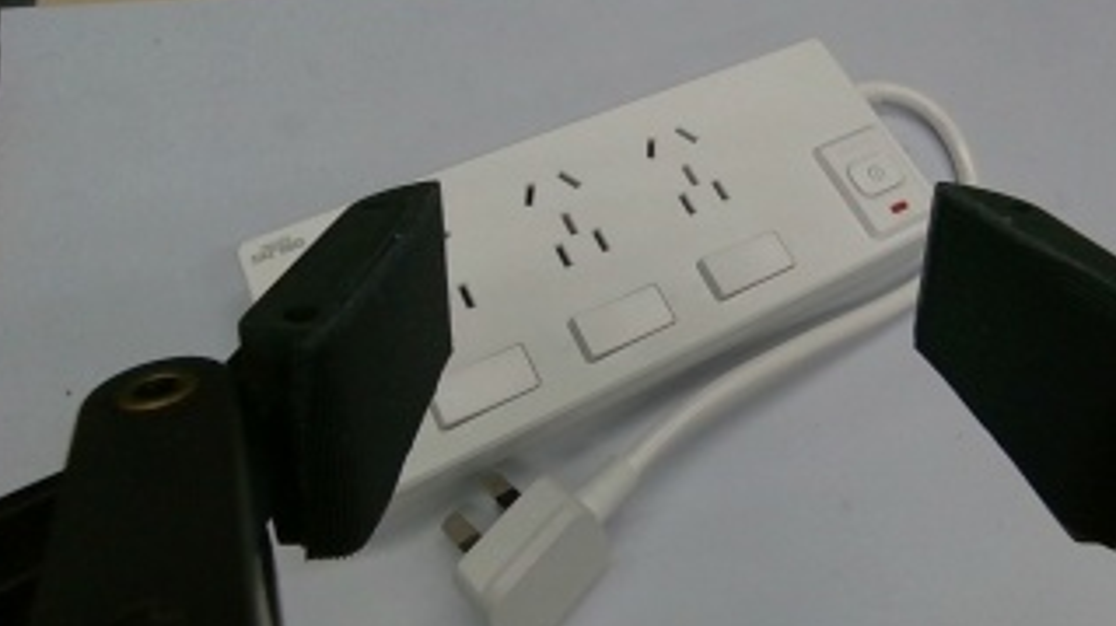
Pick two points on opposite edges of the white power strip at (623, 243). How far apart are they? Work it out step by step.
Actual size ≈ 8.7 cm
Opposite edges: (571, 126), (679, 369)
Apparent size = √((679 - 571)² + (369 - 126)²) = 266 px
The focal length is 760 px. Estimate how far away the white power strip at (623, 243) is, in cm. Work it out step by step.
Distance from the camera = focal length · actual size / apparent size = 760 · 8.7 / 266 = 24.9 cm
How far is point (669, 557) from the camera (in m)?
0.217
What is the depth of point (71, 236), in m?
0.238
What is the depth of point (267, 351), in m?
0.070
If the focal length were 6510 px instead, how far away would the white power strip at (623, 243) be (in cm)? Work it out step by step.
Distance from the camera = focal length · actual size / apparent size = 6510 · 8.7 / 266 = 212.9 cm
